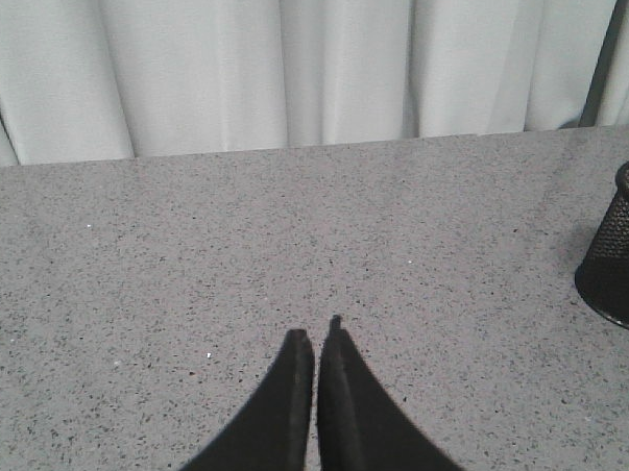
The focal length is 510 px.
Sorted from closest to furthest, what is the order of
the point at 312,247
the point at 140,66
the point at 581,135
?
1. the point at 312,247
2. the point at 140,66
3. the point at 581,135

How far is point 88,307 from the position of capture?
362 millimetres

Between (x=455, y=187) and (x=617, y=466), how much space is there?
27.5 cm

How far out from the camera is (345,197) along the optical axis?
47.8 cm

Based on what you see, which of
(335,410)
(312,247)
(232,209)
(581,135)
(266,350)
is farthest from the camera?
(581,135)

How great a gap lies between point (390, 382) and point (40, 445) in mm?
201

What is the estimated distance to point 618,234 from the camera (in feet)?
1.169

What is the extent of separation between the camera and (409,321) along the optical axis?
1.189 feet

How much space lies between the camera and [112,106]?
0.488 meters

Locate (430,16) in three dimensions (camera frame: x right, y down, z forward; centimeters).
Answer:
(11.5, -21.9, 50.9)

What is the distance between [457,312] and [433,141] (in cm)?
25.5

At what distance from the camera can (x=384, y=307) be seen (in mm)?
372

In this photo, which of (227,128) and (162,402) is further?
(227,128)

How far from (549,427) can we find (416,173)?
0.904ft

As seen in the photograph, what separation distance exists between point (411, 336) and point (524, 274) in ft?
0.384

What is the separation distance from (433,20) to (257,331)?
0.358 metres

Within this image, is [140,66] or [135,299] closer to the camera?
[135,299]

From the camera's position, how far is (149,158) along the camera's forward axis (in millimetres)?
514

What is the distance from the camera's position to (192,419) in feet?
0.986

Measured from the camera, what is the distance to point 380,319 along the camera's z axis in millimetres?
363

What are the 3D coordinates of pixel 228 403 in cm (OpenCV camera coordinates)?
(-5.0, 9.9, 30.8)

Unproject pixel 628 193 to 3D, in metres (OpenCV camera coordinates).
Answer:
(0.204, -0.028, 0.335)

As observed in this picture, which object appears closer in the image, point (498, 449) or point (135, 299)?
point (498, 449)
